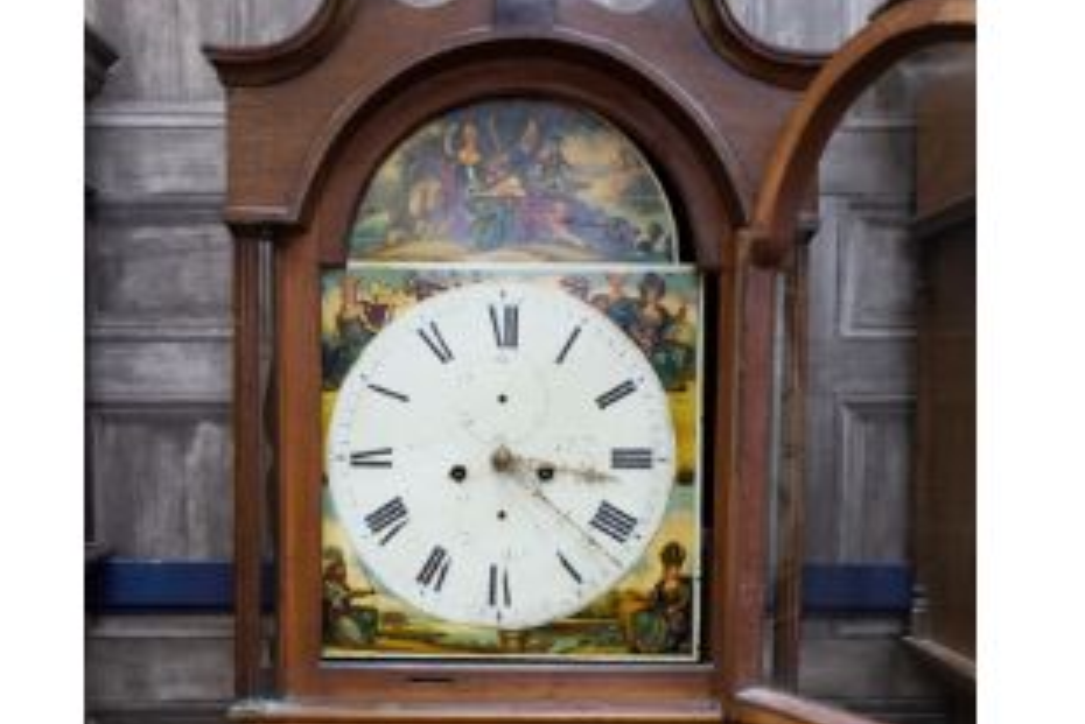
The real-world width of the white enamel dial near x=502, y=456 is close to thirty-one centimetres.
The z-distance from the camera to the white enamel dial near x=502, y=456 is one hundred fifty-nine centimetres.
